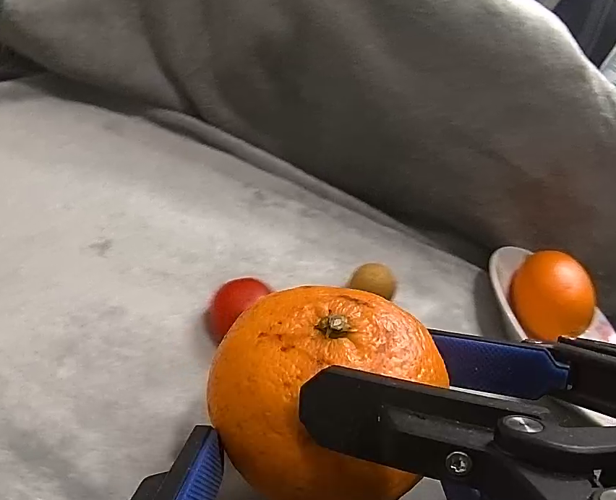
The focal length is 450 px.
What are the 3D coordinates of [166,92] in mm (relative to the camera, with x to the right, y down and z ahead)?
(-101, -115, 294)

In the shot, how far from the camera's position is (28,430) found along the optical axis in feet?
0.40

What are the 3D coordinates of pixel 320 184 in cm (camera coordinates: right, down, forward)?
(0.9, -4.9, 33.1)

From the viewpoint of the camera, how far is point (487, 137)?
0.947 ft

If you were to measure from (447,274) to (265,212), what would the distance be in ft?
0.47

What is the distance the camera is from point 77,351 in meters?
0.16

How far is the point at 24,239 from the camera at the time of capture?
180mm

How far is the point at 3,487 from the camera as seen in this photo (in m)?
0.10

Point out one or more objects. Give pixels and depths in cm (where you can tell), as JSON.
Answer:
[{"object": "grey pillow", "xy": [304, 40], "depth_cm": 26.2}, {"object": "large orange", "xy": [267, 404], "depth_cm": 10.2}, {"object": "white plate", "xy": [502, 292]}, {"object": "grey cushion", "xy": [14, 308], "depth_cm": 15.5}, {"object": "brown longan", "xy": [373, 280]}, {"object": "red tomato", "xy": [236, 303]}]

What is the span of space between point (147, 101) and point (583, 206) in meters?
0.35

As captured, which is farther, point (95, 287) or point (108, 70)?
point (108, 70)

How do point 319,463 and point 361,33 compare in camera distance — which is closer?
point 319,463

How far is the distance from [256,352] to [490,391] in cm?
8.3

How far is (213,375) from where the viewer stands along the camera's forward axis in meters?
0.12

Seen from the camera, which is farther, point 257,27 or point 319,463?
point 257,27

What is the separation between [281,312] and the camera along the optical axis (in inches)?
4.68

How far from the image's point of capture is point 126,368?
161 mm

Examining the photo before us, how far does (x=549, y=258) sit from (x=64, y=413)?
31.6cm
